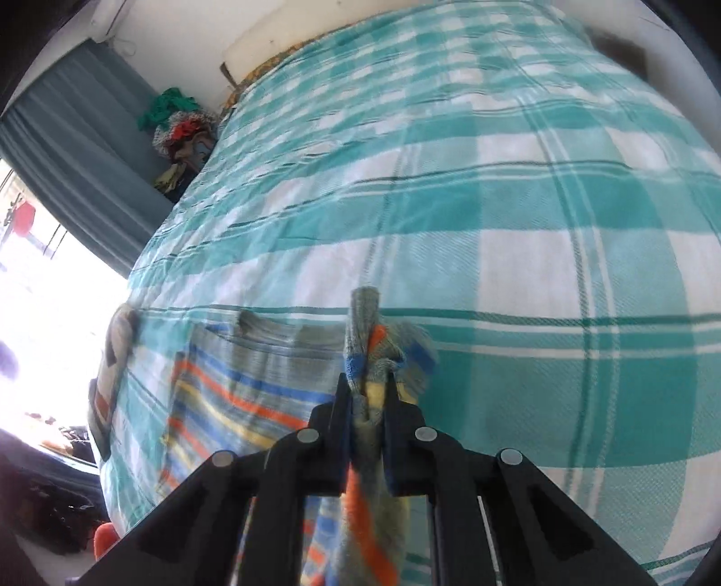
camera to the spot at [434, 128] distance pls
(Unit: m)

Estimated at 0.320 m.

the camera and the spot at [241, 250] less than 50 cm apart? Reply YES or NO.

YES.

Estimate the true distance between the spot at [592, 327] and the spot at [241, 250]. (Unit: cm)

approx 43.2 cm

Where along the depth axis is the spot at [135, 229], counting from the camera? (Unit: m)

Close to 1.327 m.

